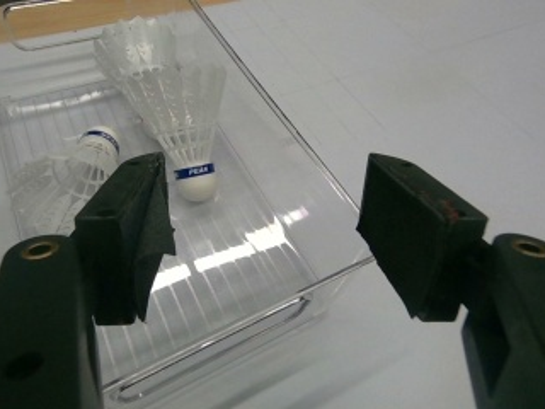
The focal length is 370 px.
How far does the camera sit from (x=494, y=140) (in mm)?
329

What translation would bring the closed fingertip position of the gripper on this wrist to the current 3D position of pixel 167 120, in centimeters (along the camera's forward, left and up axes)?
(10.7, 5.9, 4.5)

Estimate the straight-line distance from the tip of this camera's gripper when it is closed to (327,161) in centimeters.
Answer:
18.8

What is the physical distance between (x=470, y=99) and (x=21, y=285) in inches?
15.36

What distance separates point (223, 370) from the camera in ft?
0.63

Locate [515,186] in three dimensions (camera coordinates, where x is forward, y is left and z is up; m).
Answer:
(0.301, -0.189, 0.014)

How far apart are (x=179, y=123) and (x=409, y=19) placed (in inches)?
13.28

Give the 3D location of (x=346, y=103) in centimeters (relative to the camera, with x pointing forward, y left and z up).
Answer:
(33.0, -6.4, 8.9)

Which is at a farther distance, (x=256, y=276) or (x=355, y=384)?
(x=256, y=276)

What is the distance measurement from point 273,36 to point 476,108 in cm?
20.4

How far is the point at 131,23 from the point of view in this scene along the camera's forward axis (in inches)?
9.80

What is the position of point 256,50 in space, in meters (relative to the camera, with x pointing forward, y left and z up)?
(0.356, 0.016, 0.149)

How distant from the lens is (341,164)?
28.8cm

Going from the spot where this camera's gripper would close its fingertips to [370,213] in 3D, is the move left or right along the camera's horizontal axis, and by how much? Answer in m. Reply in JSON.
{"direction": "right", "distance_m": 0.030}

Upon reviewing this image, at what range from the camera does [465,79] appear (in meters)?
0.38

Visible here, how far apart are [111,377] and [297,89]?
0.26m

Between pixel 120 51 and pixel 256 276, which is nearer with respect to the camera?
pixel 256 276

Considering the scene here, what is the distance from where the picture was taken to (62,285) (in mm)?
62

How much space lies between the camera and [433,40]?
409 millimetres

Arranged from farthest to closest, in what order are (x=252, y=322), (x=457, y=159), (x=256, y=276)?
(x=457, y=159) → (x=256, y=276) → (x=252, y=322)

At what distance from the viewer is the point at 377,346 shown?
0.700 ft

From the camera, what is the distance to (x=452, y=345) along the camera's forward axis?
0.724 feet

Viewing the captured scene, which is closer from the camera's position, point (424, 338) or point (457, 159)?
point (424, 338)

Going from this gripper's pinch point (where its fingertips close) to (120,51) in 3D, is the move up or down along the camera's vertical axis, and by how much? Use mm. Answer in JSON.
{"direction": "up", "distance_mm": 102}

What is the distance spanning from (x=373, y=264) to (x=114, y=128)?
21.2 cm

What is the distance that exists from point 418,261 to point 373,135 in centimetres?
23.9

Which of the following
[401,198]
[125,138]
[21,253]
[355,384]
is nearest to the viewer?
[21,253]
